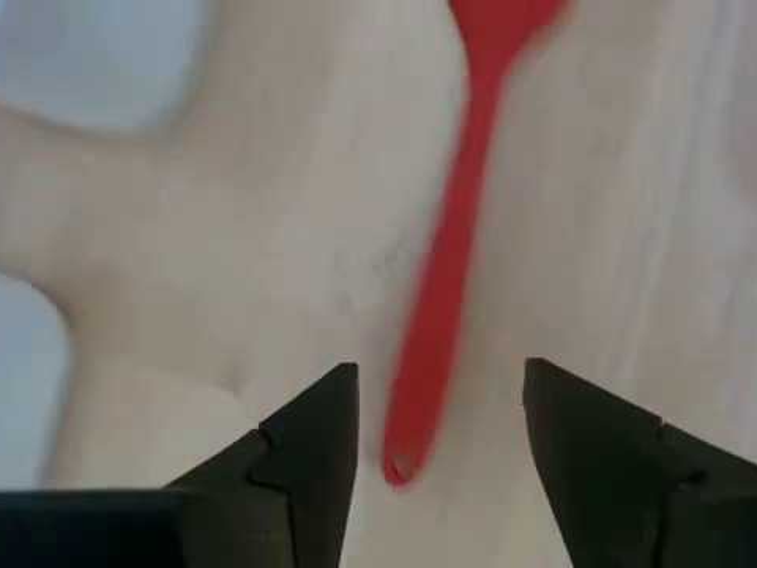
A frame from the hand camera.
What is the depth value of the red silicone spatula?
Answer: roughly 16.3cm
